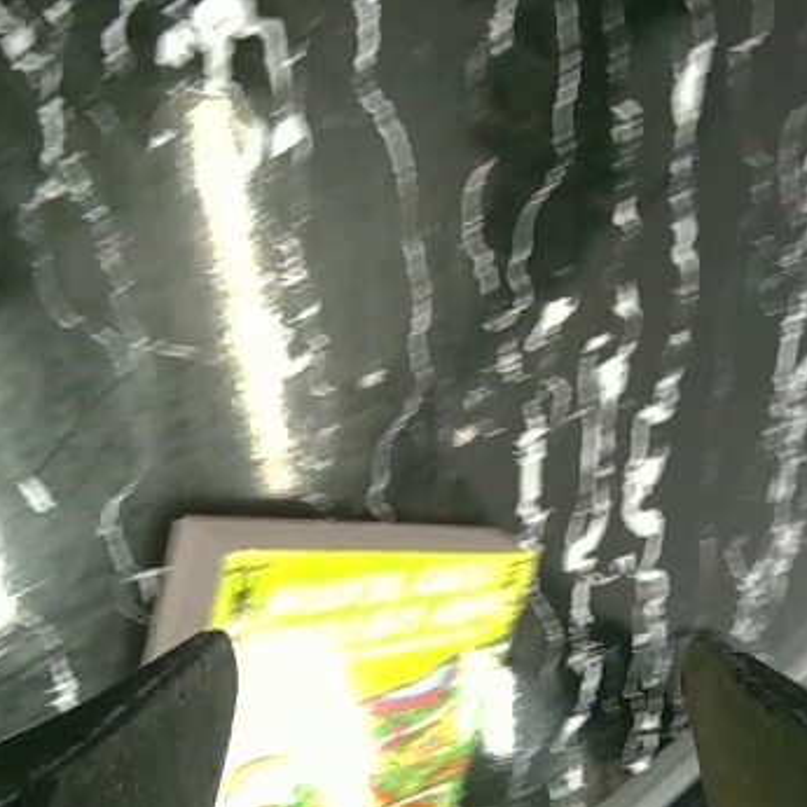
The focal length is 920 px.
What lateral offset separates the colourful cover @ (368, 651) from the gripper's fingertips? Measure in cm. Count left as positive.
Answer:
3.3
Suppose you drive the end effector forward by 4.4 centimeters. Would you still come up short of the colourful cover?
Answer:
yes
